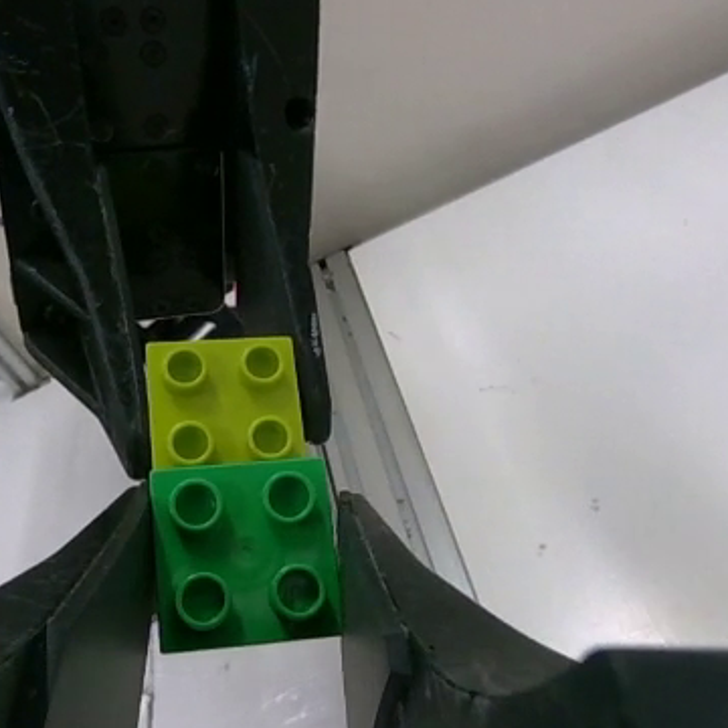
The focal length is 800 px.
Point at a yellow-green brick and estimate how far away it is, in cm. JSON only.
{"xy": [223, 397], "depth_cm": 16.3}
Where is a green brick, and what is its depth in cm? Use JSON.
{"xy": [245, 528], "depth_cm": 14.1}
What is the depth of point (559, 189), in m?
0.685
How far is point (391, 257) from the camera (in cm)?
72.8
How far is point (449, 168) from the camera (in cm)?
79.7
